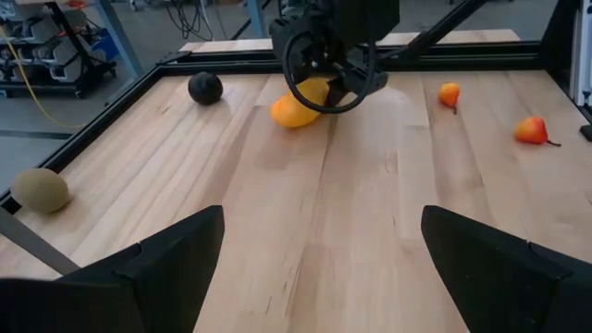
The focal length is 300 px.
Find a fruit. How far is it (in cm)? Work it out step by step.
Position in the image: (531, 133)
Opposite edges: (536, 144), (539, 118)
Size in pixels = sqrt((539 - 536)^2 + (144 - 118)^2) = 26 px
Physical size ≈ 3.1 cm
Distance = focal length * physical size / size in pixels = 300 * 3.1 / 26 = 35.8 cm
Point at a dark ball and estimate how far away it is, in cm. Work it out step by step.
Position in the image: (206, 89)
Opposite edges: (189, 88), (222, 88)
Size in pixels = 222 - 189 = 33 px
Physical size ≈ 5.6 cm
Distance = focal length * physical size / size in pixels = 300 * 5.6 / 33 = 50.9 cm
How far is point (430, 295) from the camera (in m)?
0.25
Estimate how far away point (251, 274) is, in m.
0.29
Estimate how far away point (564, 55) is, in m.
0.46
